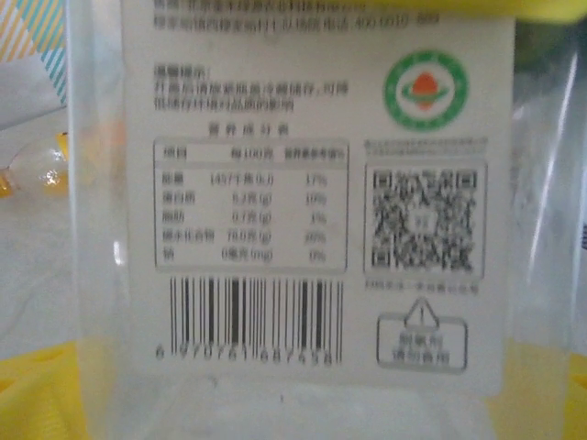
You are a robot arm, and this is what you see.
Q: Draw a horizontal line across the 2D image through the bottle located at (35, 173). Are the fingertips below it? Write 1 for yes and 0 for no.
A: 1
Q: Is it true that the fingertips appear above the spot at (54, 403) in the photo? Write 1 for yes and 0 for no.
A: 1
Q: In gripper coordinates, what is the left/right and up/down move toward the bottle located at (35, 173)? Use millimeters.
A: 277 mm left and 52 mm down
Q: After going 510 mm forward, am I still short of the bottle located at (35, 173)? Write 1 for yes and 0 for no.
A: 0
